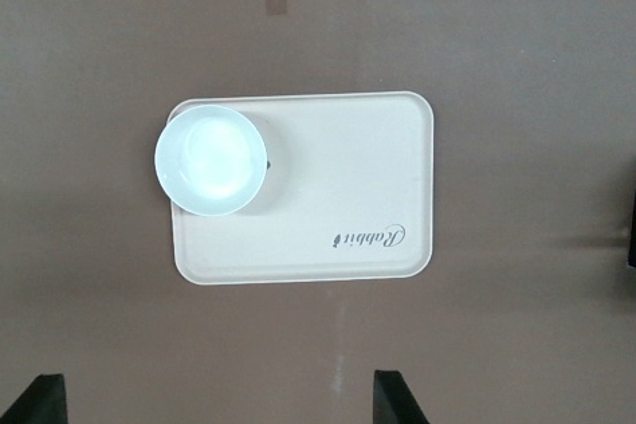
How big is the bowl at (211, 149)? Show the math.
Real span ≈ 11.8 cm
Edge pixels: (154, 160), (266, 160)
Span in the image = 266 − 154 = 112 px
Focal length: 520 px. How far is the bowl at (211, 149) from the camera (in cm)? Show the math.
Depth = focal length × real span / span in the image = 520 × 11.8 / 112 = 54.8 cm
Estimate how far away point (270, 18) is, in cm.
58.3
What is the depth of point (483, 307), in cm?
63.4
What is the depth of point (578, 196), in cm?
61.4
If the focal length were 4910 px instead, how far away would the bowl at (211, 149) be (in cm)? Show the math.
Depth = focal length × real span / span in the image = 4910 × 11.8 / 112 = 517.3 cm
